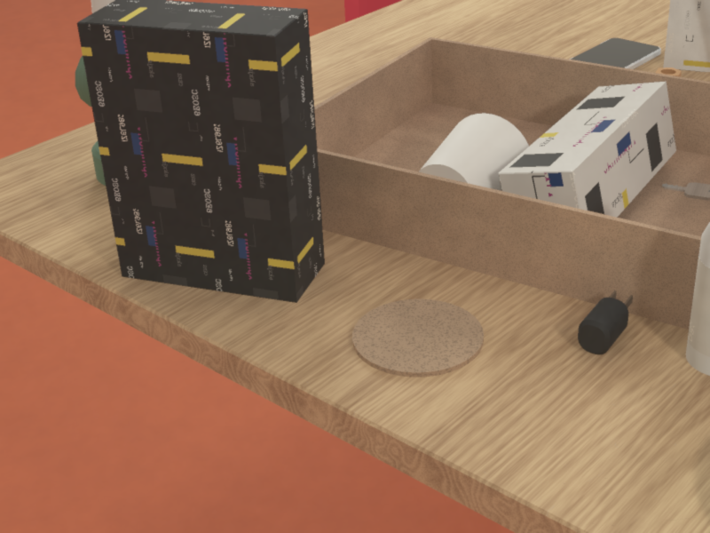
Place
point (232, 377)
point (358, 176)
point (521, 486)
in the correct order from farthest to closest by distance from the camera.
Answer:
1. point (358, 176)
2. point (232, 377)
3. point (521, 486)

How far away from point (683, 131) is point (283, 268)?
1.462ft

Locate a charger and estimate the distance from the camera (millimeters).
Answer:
[603,324], 759 millimeters

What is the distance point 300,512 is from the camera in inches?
71.13

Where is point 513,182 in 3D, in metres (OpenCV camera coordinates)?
(0.128, -0.068, 0.874)

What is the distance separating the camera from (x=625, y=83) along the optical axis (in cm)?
105.6

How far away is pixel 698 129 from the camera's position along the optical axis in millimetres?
1036

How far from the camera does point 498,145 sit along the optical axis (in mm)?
915

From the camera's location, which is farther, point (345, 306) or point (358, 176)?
point (358, 176)

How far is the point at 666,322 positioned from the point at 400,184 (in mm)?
236

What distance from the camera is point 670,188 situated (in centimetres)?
98.3

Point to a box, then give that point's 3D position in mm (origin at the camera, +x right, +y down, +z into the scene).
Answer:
[598,150], at (197, -94, 877)

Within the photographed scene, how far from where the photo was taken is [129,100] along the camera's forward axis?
808 millimetres

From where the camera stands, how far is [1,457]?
1.964 m

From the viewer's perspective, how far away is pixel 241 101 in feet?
2.547

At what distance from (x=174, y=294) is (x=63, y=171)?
0.929 ft

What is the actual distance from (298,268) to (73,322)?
1.606m

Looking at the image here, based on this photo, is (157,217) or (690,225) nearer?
(157,217)

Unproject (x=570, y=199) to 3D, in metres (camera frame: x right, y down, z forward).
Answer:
(0.169, -0.053, 0.852)
